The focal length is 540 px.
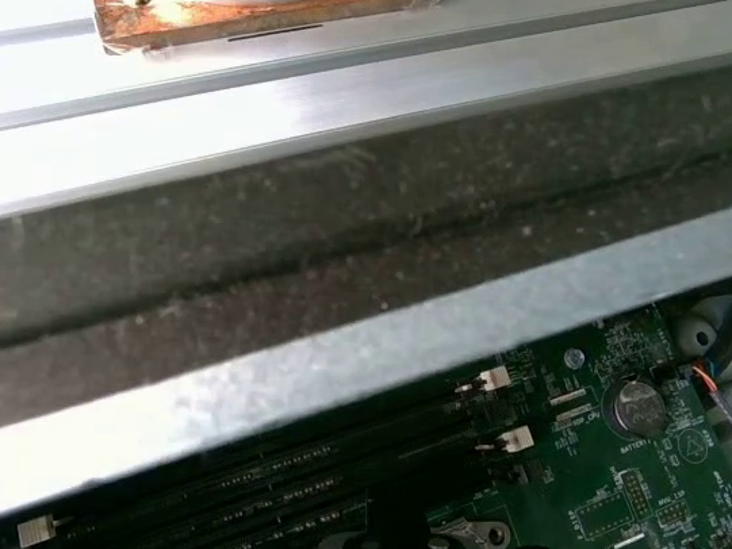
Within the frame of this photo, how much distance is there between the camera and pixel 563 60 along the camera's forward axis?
26.7 centimetres

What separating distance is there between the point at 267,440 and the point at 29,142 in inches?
6.09

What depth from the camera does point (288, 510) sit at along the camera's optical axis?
168 millimetres

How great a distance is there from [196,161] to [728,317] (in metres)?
0.24

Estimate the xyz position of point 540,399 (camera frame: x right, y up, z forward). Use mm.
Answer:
(64, -46, 195)

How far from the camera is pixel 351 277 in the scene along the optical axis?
39 millimetres

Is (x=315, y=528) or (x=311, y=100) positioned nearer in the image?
(x=315, y=528)

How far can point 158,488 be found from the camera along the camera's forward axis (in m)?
0.16

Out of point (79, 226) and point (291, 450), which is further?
point (291, 450)

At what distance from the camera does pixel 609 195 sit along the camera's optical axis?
1.77 inches

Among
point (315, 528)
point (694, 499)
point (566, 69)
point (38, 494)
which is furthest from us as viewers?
point (566, 69)

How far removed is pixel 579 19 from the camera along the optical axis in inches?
10.87

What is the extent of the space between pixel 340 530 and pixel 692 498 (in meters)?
0.13

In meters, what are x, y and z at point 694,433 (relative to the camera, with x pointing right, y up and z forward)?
(0.124, -0.060, 0.201)

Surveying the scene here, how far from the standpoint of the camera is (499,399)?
0.19 metres

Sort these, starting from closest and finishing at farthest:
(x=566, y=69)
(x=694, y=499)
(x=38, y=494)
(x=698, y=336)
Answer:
(x=38, y=494), (x=694, y=499), (x=698, y=336), (x=566, y=69)

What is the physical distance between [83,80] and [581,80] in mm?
229

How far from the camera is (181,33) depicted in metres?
0.23

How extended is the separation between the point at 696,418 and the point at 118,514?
20.8 cm

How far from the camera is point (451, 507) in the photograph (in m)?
0.18

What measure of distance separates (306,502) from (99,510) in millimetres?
63

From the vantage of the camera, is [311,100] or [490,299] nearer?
[490,299]

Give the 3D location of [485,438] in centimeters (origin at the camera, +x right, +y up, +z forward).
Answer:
(4.1, -5.6, 18.2)
